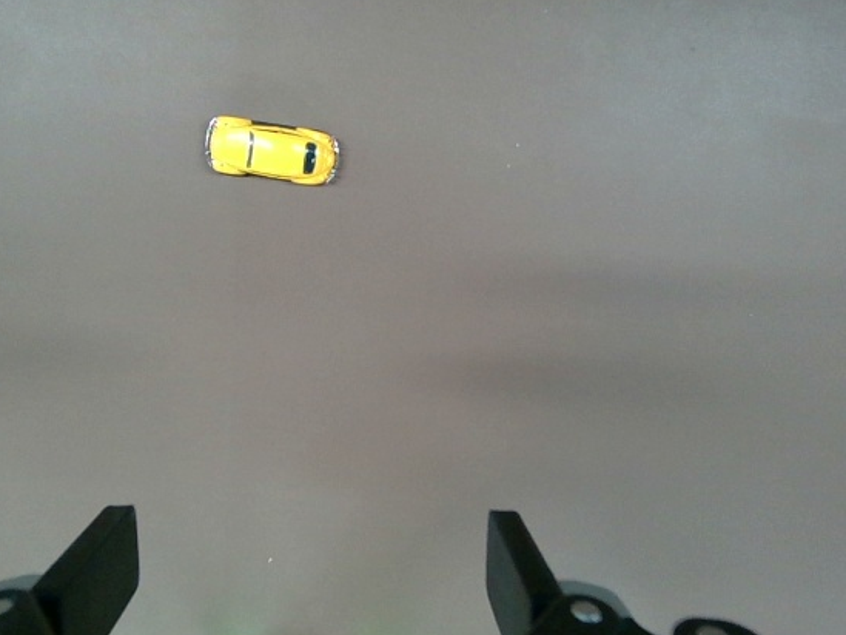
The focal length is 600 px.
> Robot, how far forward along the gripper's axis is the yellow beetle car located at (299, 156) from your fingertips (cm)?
About 34.9 cm
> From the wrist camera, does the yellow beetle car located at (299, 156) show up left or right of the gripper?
Left
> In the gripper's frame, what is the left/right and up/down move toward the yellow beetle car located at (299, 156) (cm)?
3.3 cm to the left, 14.4 cm up
